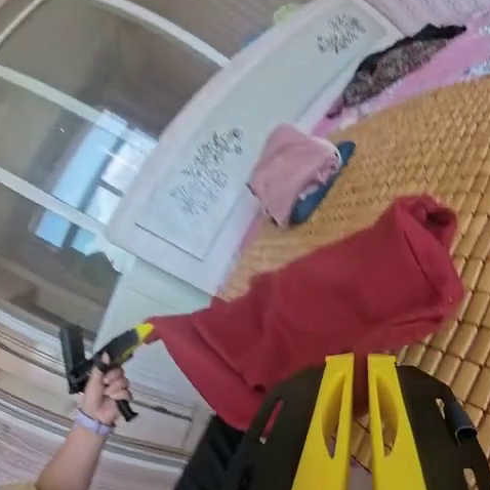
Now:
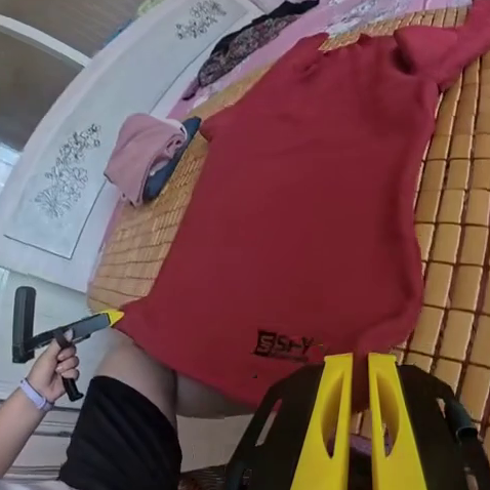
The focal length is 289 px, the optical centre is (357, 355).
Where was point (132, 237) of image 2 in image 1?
[273, 258]
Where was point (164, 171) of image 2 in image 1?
[315, 196]
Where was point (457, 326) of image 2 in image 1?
out of view
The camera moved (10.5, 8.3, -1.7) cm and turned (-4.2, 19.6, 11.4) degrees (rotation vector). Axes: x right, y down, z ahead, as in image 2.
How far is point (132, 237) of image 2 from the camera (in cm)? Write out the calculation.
In image 1: (273, 258)
Lens distortion: too large to triangulate
Estimated depth ~ 60.1 cm
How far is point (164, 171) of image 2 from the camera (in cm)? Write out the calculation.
In image 1: (315, 196)
Lens distortion: too large to triangulate
Estimated depth ~ 55.6 cm
